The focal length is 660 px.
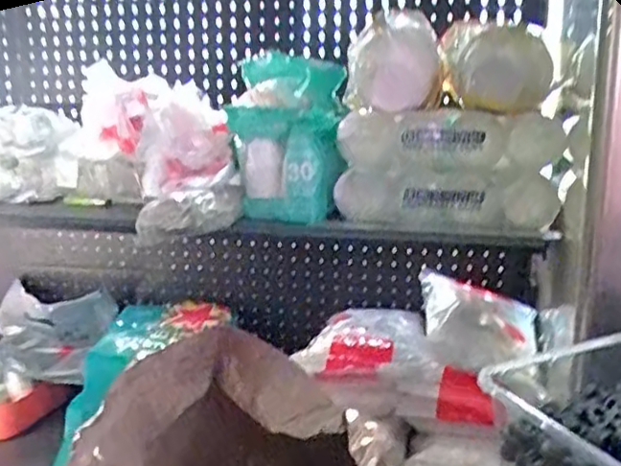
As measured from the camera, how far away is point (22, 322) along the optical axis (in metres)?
1.24

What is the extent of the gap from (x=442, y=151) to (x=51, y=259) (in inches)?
32.21

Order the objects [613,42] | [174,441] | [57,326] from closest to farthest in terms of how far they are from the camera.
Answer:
[613,42] → [174,441] → [57,326]

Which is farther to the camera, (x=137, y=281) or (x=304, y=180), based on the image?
(x=137, y=281)

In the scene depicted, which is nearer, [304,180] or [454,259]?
[304,180]

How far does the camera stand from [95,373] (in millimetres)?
1081

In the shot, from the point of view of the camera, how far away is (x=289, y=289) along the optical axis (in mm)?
1196

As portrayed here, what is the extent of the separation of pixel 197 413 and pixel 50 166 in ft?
1.58

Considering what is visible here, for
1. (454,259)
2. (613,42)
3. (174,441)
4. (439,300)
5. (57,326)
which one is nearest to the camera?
(613,42)

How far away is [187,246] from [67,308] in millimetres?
254

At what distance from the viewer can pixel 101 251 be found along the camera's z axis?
124.2 cm

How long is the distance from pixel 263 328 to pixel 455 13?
64.0cm

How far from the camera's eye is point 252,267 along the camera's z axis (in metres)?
1.19

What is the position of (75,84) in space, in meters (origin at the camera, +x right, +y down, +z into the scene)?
(-0.409, -0.257, 1.139)

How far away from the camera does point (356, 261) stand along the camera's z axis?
114.2 cm

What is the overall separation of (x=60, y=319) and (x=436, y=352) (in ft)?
2.34

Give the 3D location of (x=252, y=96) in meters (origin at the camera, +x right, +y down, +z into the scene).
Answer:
(-0.081, -0.190, 0.914)

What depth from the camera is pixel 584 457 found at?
0.37 metres

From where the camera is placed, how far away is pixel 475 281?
1105 mm

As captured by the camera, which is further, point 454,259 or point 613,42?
point 454,259

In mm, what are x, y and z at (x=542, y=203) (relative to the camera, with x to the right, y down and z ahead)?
(299, -38, 845)

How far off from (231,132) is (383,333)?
1.238 ft
